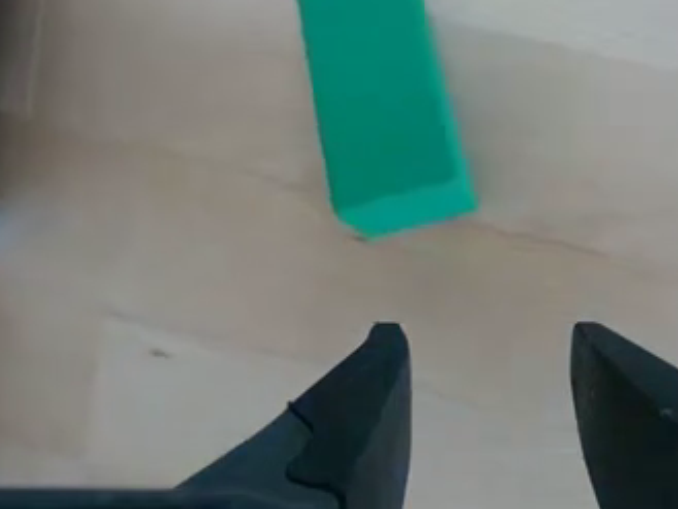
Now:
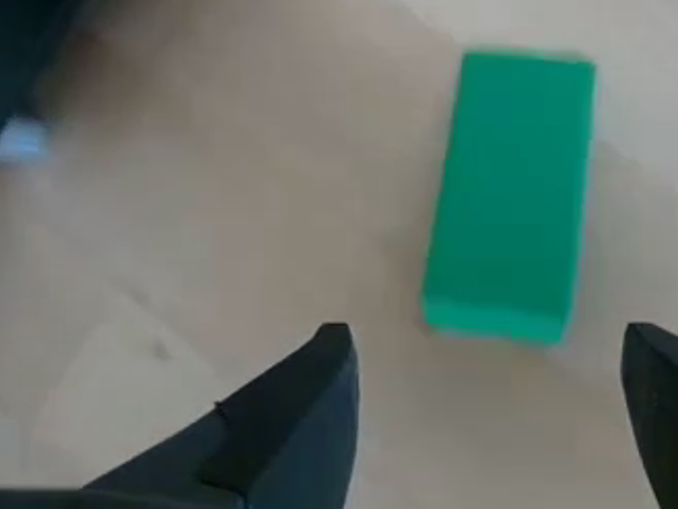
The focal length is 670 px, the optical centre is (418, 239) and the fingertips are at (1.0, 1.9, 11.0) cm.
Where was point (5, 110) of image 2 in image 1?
out of view
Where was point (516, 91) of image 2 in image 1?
[345, 4]
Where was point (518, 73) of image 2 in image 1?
out of view
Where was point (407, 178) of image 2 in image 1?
[289, 119]
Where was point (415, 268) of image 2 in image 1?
[321, 190]
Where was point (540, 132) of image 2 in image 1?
[377, 29]
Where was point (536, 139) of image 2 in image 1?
[375, 36]
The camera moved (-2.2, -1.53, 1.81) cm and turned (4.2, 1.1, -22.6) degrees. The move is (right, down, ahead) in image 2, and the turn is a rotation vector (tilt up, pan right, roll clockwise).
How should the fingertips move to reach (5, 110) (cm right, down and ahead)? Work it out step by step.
Same point in image 1: out of view, so can't triangulate
Depth by eye ~ 14.9 cm
Right of the camera = (x - centre x) * depth / focal length = (5 - 418) * 14.9 / 670 = -9.2 cm
Down from the camera = (y - centre y) * depth / focal length = (110 - 239) * 14.9 / 670 = -2.9 cm
From the fingertips = (right, down, depth) - fingertips = (-9.2, -2.9, 14.9) - (1.0, 1.9, 11.0) = (-10.2, -4.8, 3.9) cm
Between the fingers? no
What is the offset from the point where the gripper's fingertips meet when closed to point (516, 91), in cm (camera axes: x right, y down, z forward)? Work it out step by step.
Same point in image 1: (345, 4)
Lens distortion: small
With the camera's turn undone = (345, 4) rotated by (-4.2, -1.1, 22.6) degrees = (419, 44)
Shift in x = 419 - 516 = -97 px
Pixels from centre = 419 - 418 = 1 px
Depth = (focal length * move right - pixels from centre * move ahead) / shift = (670 * (-2.2) - 1 * 1.81) / (-97) = (-1474 - 1.81) / (-97) = -1475.81 / (-97) = 15.2 cm
Right of the camera = (x - centre x) * depth / focal length = (516 - 418) * 15.2 / 670 = 2.2 cm
Down from the camera = (y - centre y) * depth / focal length = (91 - 239) * 15.2 / 670 = -3.4 cm
From the fingertips = (right, down, depth) - fingertips = (2.2, -3.4, 15.2) - (1.0, 1.9, 11.0) = (1.2, -5.3, 4.2) cm
Between the fingers? no
